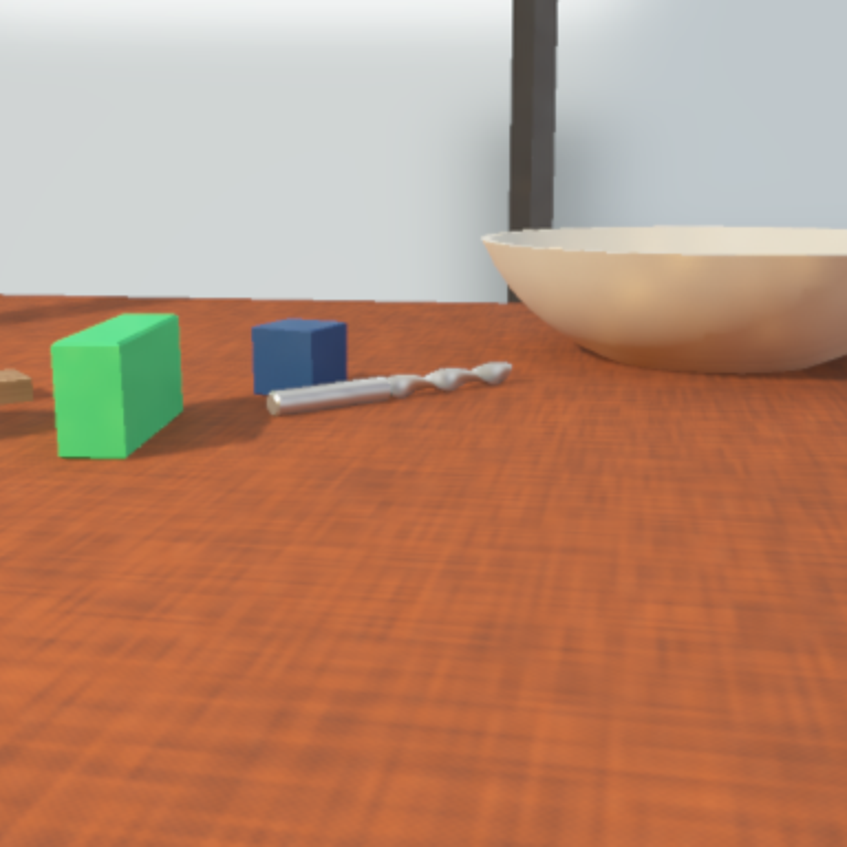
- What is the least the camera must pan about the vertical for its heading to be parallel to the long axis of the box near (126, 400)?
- 3 degrees
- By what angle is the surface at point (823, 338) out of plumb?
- 50 degrees
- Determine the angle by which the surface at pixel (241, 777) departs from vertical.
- 90 degrees
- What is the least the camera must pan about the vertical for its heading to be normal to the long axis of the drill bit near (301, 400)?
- 37 degrees
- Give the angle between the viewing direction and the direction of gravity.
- 77 degrees
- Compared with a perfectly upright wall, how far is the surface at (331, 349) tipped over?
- 0 degrees
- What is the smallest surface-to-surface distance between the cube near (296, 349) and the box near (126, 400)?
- 0.03 m
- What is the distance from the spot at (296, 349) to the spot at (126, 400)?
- 0.07 m
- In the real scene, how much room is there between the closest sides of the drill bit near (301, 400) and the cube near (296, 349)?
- 0.01 m
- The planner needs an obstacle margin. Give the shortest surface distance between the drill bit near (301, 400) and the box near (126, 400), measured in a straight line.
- 0.02 m
